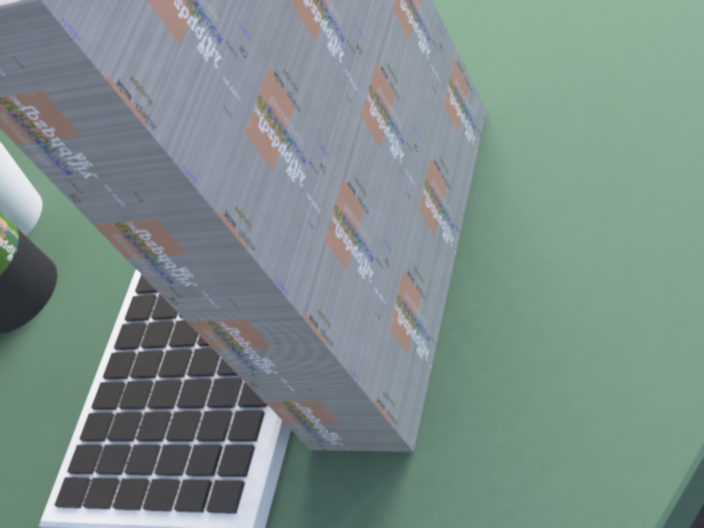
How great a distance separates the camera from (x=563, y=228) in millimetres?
573

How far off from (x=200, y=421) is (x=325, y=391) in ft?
0.356

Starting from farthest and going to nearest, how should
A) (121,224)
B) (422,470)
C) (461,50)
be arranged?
(461,50), (422,470), (121,224)

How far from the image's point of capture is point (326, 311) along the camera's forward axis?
46.5cm

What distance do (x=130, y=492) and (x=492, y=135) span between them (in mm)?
274

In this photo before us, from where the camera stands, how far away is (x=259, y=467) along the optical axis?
1.796ft

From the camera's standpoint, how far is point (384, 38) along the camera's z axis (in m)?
0.530

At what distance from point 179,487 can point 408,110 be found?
0.217m

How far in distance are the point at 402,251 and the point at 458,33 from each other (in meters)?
0.216

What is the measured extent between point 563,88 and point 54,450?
0.349 meters

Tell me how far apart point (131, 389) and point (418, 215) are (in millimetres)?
186

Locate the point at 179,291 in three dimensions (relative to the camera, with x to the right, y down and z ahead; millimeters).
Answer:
(-69, 11, 453)

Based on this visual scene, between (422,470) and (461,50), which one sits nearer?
(422,470)

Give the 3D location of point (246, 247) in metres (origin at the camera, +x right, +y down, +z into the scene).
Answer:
(-0.039, -0.006, 0.415)

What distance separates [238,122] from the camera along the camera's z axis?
16.35 inches

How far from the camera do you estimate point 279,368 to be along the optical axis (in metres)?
0.490

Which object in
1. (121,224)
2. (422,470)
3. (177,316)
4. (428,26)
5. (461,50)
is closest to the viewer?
(121,224)

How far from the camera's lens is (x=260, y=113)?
42.9cm

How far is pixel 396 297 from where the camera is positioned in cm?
52.5

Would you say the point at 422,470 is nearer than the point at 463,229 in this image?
Yes

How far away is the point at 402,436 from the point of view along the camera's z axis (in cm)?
52.2

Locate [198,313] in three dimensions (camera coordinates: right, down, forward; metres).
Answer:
(-0.063, 0.020, 0.465)

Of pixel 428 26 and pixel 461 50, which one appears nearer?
pixel 428 26
